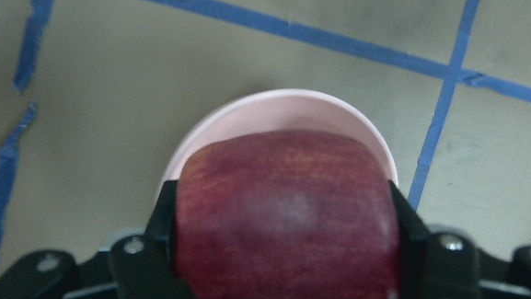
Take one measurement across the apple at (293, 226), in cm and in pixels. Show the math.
Physical size ≈ 6.2 cm
Edges: (176, 226), (397, 226)
Size in pixels = 397 - 176 = 221 px
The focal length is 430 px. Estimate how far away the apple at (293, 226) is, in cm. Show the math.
Depth = focal length * physical size / size in pixels = 430 * 6.2 / 221 = 12.1 cm
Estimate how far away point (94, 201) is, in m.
0.229
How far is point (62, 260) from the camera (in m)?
0.102
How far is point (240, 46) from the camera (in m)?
0.236
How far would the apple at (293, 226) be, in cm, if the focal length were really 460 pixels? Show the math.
Depth = focal length * physical size / size in pixels = 460 * 6.2 / 221 = 12.9 cm
